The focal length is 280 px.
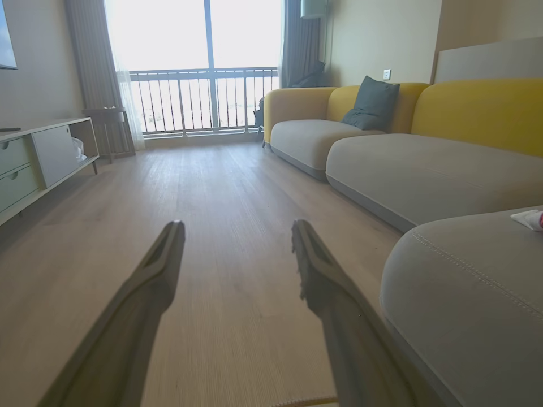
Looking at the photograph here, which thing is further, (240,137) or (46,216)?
(240,137)

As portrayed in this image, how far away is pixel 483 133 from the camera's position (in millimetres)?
1344

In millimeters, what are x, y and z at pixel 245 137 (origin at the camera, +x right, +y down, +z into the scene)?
(-338, -850, 3512)

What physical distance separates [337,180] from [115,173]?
1.851 meters

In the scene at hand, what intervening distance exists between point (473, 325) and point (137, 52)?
11.858ft

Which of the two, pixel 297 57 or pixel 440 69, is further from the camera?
pixel 297 57

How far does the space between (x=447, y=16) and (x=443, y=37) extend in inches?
4.96

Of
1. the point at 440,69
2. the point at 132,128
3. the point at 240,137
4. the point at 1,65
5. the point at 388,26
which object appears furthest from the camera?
the point at 240,137

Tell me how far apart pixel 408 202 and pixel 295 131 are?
123.3 centimetres

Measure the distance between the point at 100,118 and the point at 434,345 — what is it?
10.005 feet

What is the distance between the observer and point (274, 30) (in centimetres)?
322.4

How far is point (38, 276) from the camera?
980 millimetres

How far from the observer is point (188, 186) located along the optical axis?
193.8 cm

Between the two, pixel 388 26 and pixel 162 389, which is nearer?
pixel 162 389

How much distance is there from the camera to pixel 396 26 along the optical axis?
212.5cm

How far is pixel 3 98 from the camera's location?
1.501m

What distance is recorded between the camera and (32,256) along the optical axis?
1099 mm

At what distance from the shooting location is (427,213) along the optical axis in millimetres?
1086

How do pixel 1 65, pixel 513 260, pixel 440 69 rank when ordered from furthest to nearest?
1. pixel 440 69
2. pixel 1 65
3. pixel 513 260

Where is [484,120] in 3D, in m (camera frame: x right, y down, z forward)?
(0.991, -0.390, 1.335)

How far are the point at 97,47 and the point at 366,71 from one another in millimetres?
2662

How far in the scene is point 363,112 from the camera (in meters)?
1.998

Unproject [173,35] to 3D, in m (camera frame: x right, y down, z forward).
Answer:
(-1.109, -1.907, 2.960)
